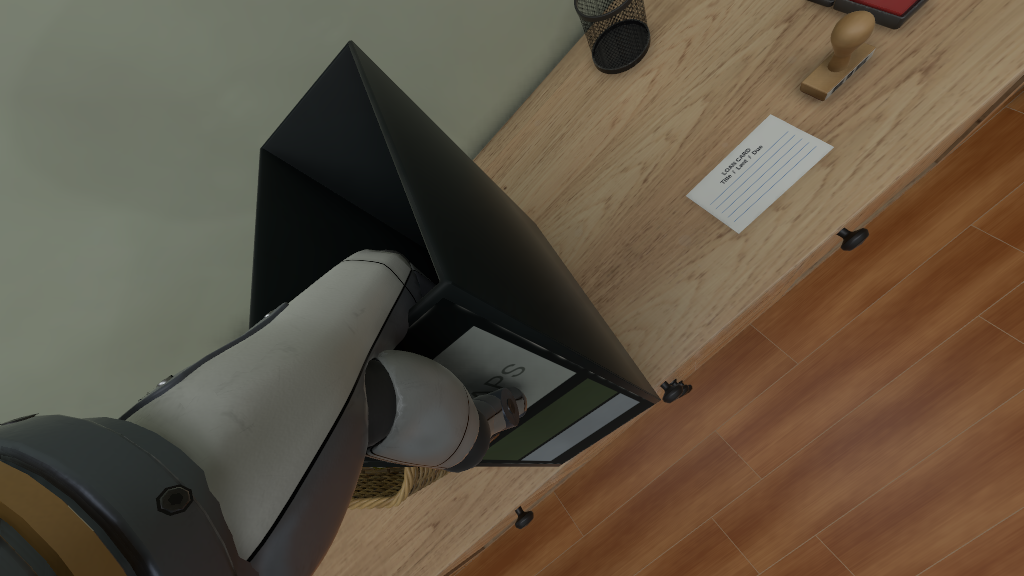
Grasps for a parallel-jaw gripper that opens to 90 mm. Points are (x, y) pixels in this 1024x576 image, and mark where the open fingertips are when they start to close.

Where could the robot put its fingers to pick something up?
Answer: [[801, 58], [893, 28]]

